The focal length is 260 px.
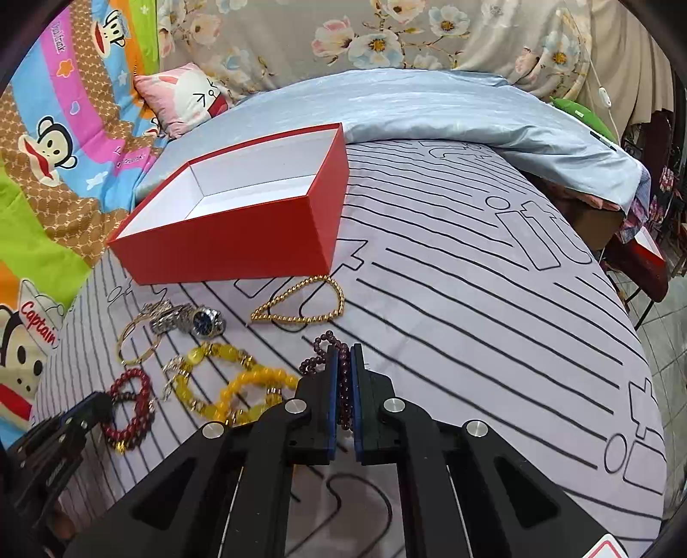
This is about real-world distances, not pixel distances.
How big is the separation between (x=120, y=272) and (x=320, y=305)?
300 mm

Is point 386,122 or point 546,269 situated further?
point 386,122

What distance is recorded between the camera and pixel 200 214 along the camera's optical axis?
307 mm

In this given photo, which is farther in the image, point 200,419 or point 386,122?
point 386,122

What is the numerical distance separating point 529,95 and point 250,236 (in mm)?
1169

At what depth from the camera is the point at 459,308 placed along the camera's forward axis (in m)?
0.158

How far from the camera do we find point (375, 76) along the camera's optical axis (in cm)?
75.6

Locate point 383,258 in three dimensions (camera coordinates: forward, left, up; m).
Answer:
(0.198, -0.028, 0.023)

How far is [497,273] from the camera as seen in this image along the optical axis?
169 mm

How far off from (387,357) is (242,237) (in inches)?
4.77

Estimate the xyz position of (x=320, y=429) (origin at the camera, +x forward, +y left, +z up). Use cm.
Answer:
(6.5, 0.7, -3.8)

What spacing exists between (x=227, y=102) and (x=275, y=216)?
1170 mm

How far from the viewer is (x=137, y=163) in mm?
450

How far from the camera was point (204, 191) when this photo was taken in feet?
1.111

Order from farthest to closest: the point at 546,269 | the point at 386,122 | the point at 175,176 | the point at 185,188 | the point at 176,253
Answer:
the point at 386,122, the point at 185,188, the point at 175,176, the point at 176,253, the point at 546,269

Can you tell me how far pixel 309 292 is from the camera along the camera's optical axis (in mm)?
188

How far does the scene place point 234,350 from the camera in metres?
0.160

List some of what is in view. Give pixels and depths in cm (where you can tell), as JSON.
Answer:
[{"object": "purple beads", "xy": [326, 356]}, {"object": "gold chain", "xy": [305, 302]}, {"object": "box", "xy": [241, 231], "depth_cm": 16.6}]
